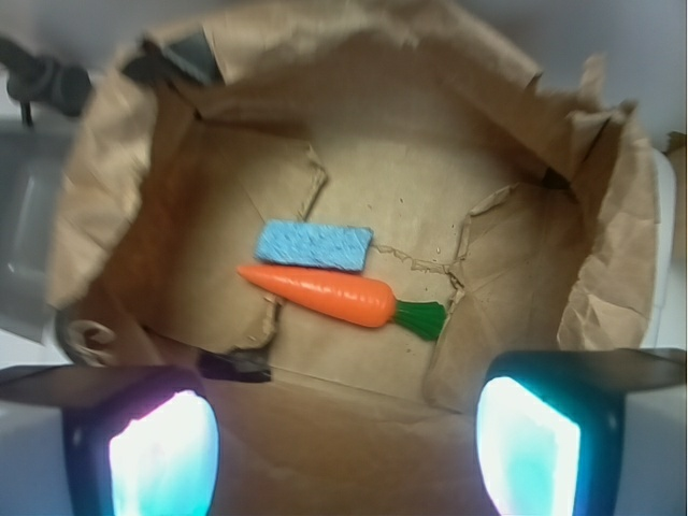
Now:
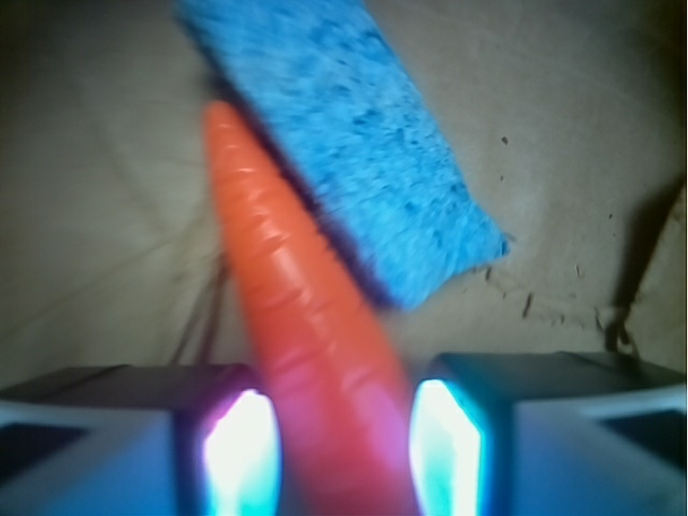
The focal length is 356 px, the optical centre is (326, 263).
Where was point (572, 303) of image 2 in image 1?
[434, 263]
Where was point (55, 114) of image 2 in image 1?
[240, 207]
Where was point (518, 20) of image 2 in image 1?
[406, 150]
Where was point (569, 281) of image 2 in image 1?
[432, 254]
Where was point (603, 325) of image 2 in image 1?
[446, 272]
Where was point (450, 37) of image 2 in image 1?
[376, 163]
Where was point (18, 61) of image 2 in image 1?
[224, 189]
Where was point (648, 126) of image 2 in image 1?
[474, 183]
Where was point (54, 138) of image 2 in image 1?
[240, 215]
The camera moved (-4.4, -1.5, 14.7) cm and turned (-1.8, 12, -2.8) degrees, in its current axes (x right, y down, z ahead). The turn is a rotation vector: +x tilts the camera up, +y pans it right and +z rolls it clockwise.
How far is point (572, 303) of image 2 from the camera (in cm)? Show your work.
Same point in image 1: (434, 263)
Lens distortion: too large to triangulate
Estimated depth ≈ 9.0 cm
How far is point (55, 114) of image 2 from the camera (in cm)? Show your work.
Same point in image 1: (240, 207)
Lens distortion: too large to triangulate
Estimated depth ≈ 7.4 cm
